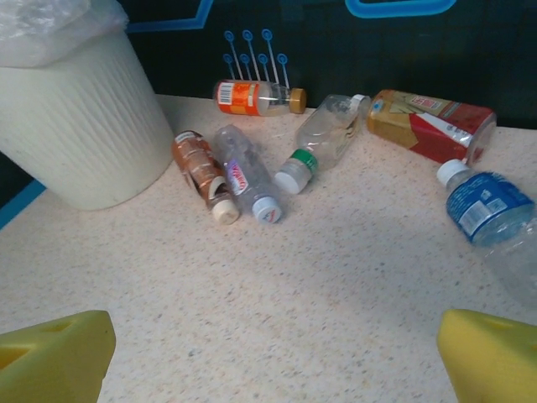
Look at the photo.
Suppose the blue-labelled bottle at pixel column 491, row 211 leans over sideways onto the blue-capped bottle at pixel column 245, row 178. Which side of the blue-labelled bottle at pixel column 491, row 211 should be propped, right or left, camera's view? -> left
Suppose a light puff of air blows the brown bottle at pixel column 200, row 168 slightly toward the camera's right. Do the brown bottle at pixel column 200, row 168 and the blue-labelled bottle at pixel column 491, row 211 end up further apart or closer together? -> closer together
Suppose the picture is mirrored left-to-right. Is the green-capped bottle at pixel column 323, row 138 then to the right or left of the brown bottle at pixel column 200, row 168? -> left
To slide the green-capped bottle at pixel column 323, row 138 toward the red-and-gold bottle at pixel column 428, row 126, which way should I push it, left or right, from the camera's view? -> right
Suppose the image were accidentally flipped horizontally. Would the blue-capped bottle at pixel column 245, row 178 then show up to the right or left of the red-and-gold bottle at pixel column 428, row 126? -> right
